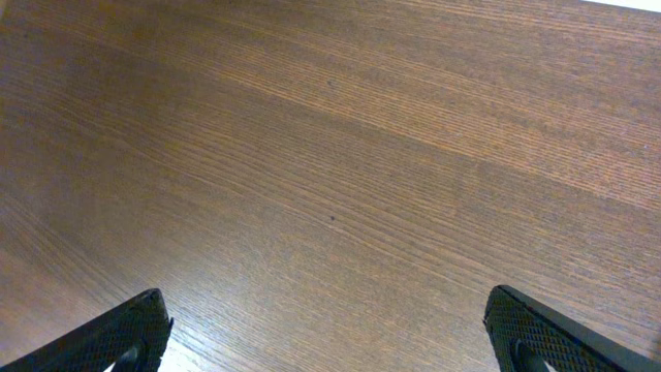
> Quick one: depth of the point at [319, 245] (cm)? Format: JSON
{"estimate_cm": 31.2}
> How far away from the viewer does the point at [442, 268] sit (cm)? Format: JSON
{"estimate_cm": 28.3}
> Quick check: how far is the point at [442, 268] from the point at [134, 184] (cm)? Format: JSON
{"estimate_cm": 33.2}
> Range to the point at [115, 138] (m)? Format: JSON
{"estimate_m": 0.383}
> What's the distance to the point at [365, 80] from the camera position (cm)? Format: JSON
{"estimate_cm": 31.5}
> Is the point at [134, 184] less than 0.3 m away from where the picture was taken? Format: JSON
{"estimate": false}
